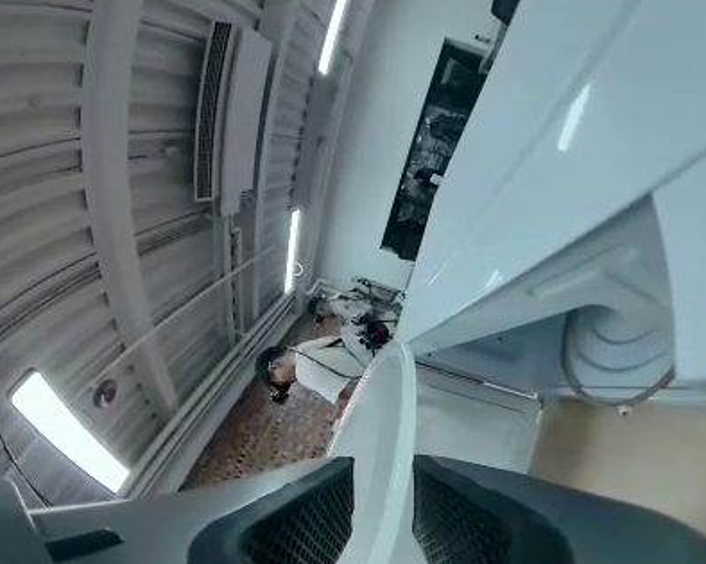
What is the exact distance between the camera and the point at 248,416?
10.297 ft

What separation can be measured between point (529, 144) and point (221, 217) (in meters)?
2.896

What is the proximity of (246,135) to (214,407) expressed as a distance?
2969 millimetres

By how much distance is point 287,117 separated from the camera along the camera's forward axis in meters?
3.409

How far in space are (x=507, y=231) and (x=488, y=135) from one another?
128 millimetres

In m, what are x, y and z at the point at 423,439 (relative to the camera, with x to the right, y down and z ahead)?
(0.092, 0.207, 0.310)

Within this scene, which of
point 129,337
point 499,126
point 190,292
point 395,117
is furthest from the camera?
point 395,117

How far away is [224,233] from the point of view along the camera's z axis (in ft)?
8.823

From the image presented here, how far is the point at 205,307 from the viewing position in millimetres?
2993

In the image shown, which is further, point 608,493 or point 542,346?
point 542,346

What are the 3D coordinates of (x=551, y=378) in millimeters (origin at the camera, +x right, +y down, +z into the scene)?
(258, 120, 283)

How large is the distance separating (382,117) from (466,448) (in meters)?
4.358

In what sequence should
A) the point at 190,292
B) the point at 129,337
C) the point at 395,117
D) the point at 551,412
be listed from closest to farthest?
the point at 551,412
the point at 129,337
the point at 190,292
the point at 395,117

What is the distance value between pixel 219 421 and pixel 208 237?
2123 millimetres

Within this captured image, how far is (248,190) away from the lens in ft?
9.337

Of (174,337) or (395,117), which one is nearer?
(174,337)

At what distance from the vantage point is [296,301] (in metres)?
4.909

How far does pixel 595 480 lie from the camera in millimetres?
180

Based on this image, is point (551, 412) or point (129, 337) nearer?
point (551, 412)

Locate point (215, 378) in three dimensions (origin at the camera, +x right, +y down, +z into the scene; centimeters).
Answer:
(-166.8, 111.1, 295.5)

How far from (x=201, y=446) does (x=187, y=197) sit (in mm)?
2583

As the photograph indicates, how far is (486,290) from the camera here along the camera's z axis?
0.293ft

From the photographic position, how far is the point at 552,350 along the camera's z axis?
0.990ft
